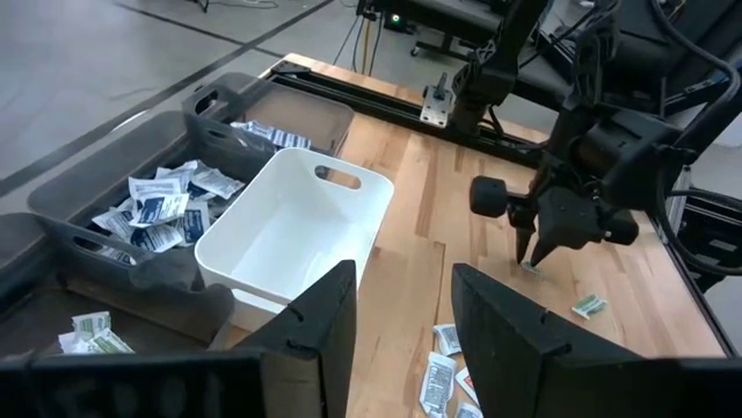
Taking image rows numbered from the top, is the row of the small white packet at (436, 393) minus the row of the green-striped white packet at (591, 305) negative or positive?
positive
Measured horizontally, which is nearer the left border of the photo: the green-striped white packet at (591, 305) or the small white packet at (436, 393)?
the small white packet
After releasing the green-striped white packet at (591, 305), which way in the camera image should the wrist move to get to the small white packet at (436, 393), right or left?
left
